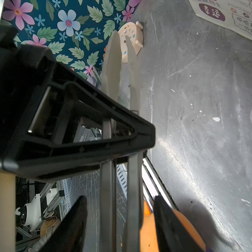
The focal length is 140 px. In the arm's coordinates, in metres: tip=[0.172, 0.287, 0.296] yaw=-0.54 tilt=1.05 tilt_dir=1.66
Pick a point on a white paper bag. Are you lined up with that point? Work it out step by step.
White paper bag: pixel (248, 21)
Spot straight below the gripper: (117, 202)
Error right in the image ≈ 0.103 m
Error up in the image ≈ 0.250 m
Image right, in the arm's axes = (cos(yaw), sin(yaw)) = (cos(-0.54), sin(-0.54)) = (0.858, -0.514)
Image up, in the arm's axes = (-sin(yaw), cos(yaw)) = (0.514, 0.858)
Move = error right × image right + error up × image up = 0.103 × (0.858, -0.514) + 0.250 × (0.514, 0.858) = (0.217, 0.162) m
Goal = tip + move = (0.172, 0.287) + (0.217, 0.162) = (0.389, 0.449) m
Length of the move = √(0.217² + 0.162²) = 0.271 m
Lined up (within 0.02 m)? 0.271 ≥ 0.02, so no
